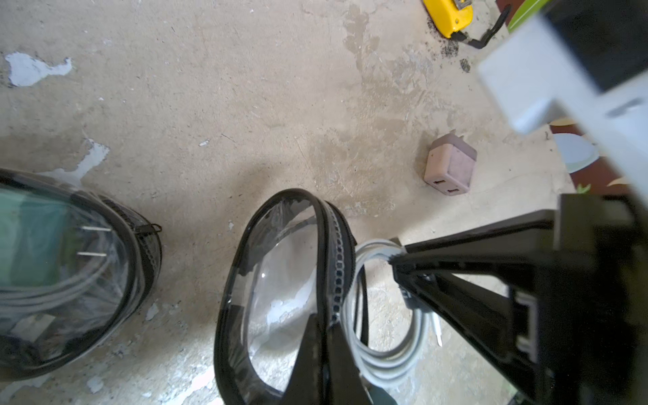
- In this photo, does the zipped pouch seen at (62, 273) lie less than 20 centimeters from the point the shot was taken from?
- yes
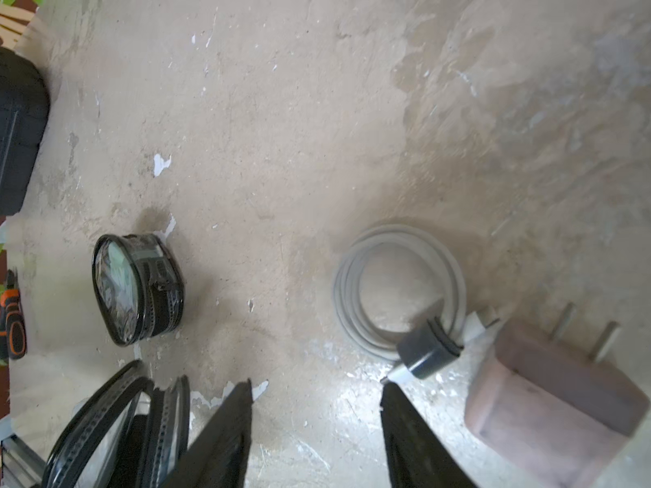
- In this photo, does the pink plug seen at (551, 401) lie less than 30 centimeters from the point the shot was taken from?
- yes
